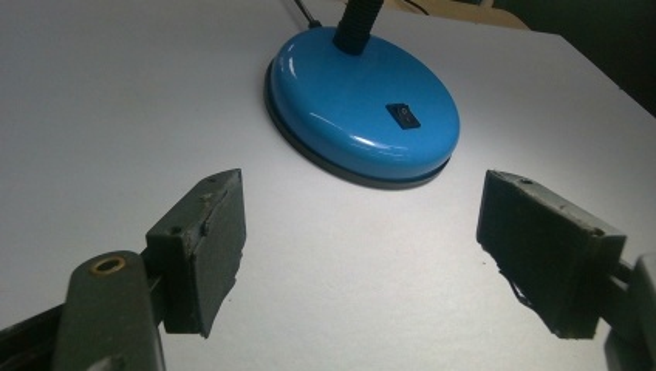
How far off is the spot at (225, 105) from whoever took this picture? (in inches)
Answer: 8.1 in
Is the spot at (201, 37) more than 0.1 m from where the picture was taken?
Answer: Yes
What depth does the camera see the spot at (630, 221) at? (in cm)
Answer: 27.5 cm
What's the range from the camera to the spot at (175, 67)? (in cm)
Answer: 21.1 cm
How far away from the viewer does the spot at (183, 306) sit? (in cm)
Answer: 6.7 cm
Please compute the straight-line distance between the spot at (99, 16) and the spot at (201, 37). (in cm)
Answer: 6.3 cm
